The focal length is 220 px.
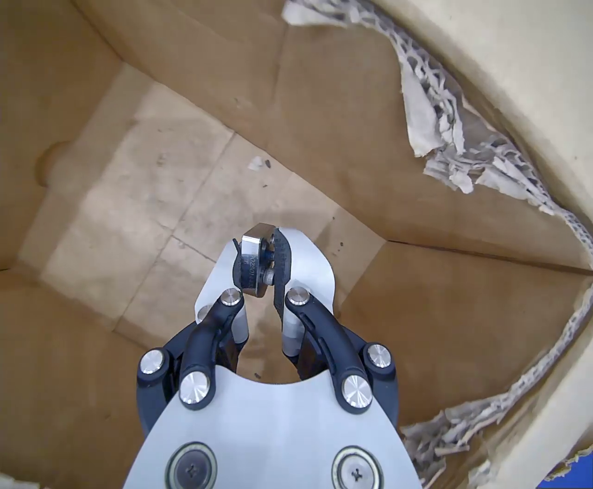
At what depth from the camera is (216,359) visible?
69 millimetres

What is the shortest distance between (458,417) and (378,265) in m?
0.139

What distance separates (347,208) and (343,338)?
15.7 centimetres

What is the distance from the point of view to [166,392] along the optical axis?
2.47 inches

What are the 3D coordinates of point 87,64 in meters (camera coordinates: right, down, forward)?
(-0.149, -0.130, 0.153)

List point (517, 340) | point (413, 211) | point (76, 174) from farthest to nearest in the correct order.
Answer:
point (76, 174)
point (413, 211)
point (517, 340)

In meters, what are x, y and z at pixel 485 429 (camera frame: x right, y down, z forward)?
(0.078, 0.075, 0.075)

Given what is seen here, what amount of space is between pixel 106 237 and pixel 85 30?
6.21 inches

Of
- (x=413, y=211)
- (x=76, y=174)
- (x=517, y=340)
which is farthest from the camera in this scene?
(x=76, y=174)

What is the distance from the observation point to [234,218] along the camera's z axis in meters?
0.209

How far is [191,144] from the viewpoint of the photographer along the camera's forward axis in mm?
198

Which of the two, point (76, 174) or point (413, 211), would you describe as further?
point (76, 174)

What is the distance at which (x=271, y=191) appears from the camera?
21.0cm

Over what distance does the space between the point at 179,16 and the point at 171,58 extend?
53 millimetres

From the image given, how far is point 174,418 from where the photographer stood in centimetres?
5.2

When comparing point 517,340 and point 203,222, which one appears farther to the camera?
point 203,222

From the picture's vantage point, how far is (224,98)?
14.6 cm

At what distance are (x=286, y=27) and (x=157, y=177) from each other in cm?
17.5

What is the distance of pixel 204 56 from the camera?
0.357 feet

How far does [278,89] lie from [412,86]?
0.063 m

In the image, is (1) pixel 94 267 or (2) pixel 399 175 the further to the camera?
(1) pixel 94 267

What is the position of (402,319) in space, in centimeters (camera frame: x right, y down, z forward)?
(8.0, 5.7, 14.9)

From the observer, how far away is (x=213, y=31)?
8.7 centimetres
